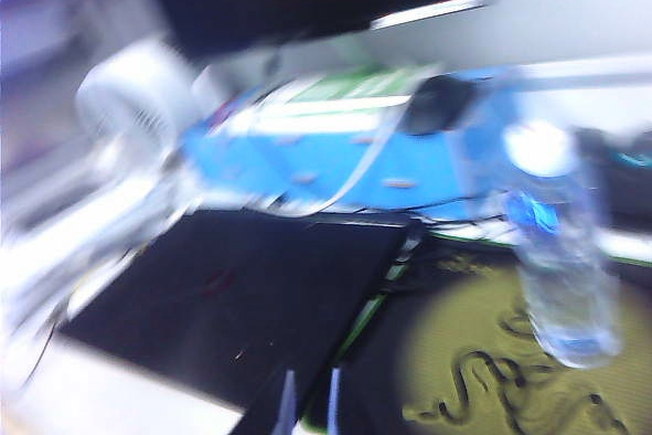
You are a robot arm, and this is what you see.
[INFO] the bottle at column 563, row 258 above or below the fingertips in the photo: above
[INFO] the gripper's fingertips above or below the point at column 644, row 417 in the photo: above
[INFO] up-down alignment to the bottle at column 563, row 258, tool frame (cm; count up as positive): -14.2
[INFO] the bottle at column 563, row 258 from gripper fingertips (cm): 27.7
